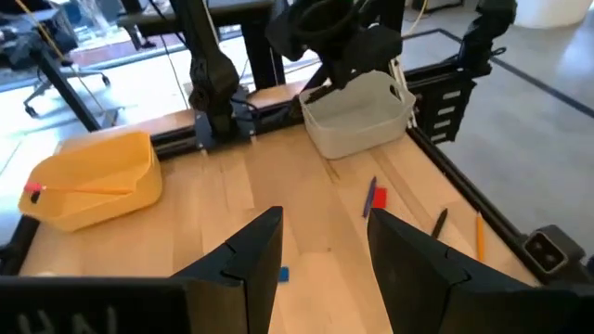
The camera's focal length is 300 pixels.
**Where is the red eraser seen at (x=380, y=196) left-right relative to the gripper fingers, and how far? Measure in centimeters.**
12.4 to the right

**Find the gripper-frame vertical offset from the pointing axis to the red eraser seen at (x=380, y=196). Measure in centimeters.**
15.7 down

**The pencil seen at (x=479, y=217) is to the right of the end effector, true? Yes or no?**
yes

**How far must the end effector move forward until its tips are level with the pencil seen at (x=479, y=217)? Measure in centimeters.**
30.9

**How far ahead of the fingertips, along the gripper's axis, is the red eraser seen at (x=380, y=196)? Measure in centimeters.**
36.1

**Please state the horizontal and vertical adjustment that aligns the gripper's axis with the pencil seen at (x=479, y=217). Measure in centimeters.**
26.3 to the right / 16.9 down

